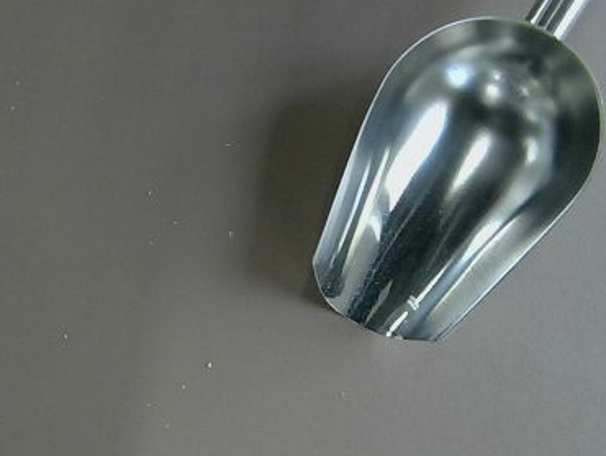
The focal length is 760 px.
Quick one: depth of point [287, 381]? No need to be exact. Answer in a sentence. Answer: Point [287, 381] sits about 0.36 m away.
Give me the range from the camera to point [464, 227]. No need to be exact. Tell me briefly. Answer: Somewhere near 0.35 m.
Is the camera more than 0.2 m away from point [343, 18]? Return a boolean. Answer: True
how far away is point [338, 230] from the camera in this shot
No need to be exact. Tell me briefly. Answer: 0.34 m, roughly.
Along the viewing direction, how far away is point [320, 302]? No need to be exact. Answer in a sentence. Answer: The depth is 0.36 m.
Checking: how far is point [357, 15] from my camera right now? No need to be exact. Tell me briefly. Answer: Roughly 0.37 m from the viewpoint.
